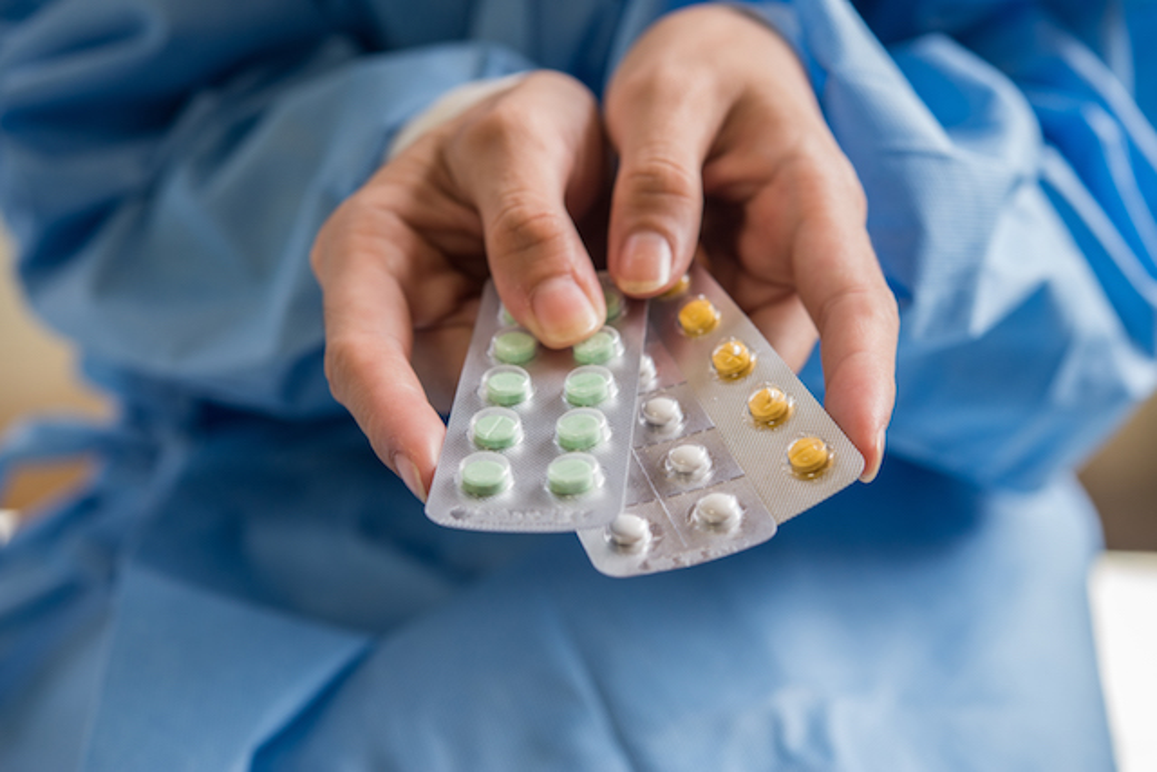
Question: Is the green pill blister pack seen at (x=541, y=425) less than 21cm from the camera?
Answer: No

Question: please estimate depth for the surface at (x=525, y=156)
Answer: Approximately 35.0cm.

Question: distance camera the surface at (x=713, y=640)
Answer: Roughly 38.0cm from the viewpoint.

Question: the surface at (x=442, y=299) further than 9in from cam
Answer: Yes

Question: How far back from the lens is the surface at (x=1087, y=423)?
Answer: It's roughly 43.3cm from the lens.

